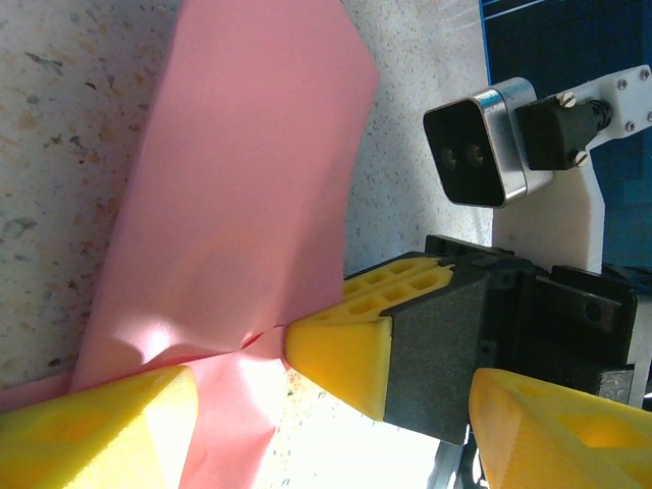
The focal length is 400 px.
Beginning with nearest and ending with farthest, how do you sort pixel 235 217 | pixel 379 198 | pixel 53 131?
pixel 53 131
pixel 235 217
pixel 379 198

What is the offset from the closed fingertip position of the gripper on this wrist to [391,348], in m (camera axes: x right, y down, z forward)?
(0.019, -0.002, 0.030)

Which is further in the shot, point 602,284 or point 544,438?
point 602,284

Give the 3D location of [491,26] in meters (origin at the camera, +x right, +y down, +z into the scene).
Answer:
(0.237, -0.310, 0.561)

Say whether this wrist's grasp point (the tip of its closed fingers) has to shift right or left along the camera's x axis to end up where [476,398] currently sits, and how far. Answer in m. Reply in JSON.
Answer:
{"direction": "right", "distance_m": 0.034}

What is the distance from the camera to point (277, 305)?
5.20 inches

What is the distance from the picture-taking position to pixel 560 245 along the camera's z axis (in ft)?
0.484

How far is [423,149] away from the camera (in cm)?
28.4

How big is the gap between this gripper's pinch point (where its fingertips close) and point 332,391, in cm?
4.1

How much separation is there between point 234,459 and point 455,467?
0.860ft

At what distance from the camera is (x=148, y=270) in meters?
0.091

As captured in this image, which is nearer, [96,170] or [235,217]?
[96,170]

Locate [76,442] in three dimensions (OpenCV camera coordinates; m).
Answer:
(-0.040, 0.032, 0.062)

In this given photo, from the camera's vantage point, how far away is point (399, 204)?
243 mm

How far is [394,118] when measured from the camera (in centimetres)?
24.3

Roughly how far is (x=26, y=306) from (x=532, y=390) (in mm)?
102

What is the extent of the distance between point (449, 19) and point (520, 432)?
0.394 meters

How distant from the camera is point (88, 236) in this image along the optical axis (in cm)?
8.9

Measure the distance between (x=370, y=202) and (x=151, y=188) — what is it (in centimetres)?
13.4

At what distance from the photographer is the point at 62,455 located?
58 mm

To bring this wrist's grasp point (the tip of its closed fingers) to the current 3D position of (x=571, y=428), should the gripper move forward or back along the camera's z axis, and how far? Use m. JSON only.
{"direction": "back", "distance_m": 0.022}

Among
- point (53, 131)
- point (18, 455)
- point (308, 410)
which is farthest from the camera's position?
point (308, 410)

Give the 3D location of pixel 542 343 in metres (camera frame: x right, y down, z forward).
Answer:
(0.073, 0.034, 0.133)

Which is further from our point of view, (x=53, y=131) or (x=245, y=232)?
(x=245, y=232)

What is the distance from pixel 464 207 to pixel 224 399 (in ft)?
1.037

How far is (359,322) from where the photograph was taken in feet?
0.409

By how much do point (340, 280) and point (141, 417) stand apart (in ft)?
0.292
